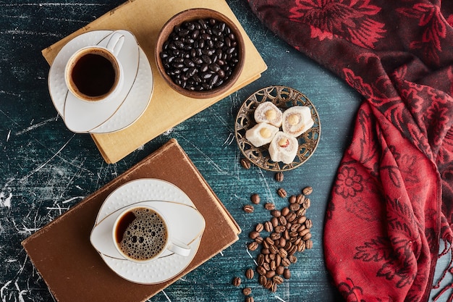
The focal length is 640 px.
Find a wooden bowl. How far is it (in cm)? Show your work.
Pixel: (196, 17)
Endpoints: (179, 12), (220, 94)
Apparent size = √((220 − 179)² + (94 − 12)²) = 92 px
Real size ≈ 11.8 cm
Distance from the camera = focal length × real size ÷ apparent size = 640 × 11.8 ÷ 92 = 82.1 cm
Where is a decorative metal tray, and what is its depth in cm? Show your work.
Pixel: (283, 103)
Endpoints: (259, 90), (294, 168)
Apparent size = √((294 − 259)² + (168 − 90)²) = 85 px
Real size ≈ 12.3 cm
Distance from the camera = focal length × real size ÷ apparent size = 640 × 12.3 ÷ 85 = 92.6 cm
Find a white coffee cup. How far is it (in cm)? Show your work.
Pixel: (145, 235)
Endpoints: (113, 223), (189, 252)
Apparent size = √((189 − 113)² + (252 − 223)²) = 81 px
Real size ≈ 10.6 cm
Distance from the camera = focal length × real size ÷ apparent size = 640 × 10.6 ÷ 81 = 83.8 cm
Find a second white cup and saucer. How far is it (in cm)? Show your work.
Pixel: (174, 218)
Endpoints: (90, 238), (204, 222)
Apparent size = √((204 − 90)² + (238 − 222)²) = 115 px
Real size ≈ 15.4 cm
Distance from the camera = focal length × real size ÷ apparent size = 640 × 15.4 ÷ 115 = 85.7 cm
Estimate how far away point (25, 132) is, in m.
0.923
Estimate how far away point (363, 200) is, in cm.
94.3
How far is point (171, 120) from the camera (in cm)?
89.0
